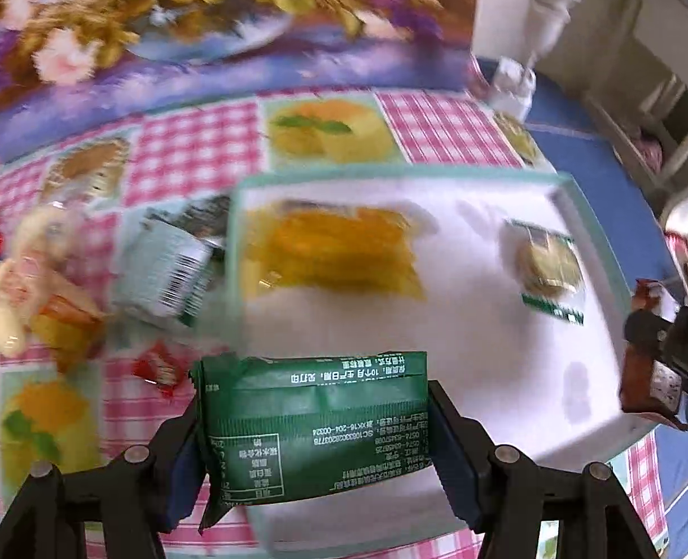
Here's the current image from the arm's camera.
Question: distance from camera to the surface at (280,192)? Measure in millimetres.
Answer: 238 mm

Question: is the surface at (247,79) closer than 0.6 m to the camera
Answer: yep

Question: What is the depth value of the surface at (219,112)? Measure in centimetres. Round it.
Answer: 30 cm

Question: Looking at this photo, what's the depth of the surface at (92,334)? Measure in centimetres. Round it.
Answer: 18 cm

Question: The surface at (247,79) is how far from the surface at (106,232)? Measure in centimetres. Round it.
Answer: 21 cm

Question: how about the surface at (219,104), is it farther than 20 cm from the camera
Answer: yep

